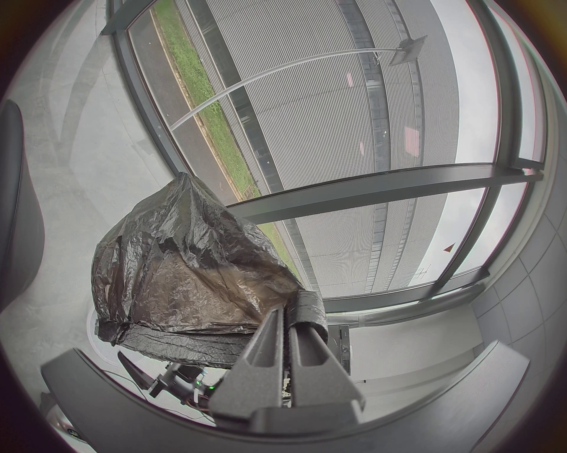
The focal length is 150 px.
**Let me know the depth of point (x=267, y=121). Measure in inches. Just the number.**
23.5

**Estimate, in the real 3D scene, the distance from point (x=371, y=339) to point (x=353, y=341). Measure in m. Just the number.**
0.224

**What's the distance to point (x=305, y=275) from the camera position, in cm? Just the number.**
137.7

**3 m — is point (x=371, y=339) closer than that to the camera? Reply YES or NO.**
YES

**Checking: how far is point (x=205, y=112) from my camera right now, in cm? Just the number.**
61.6

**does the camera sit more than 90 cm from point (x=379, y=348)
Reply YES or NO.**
YES

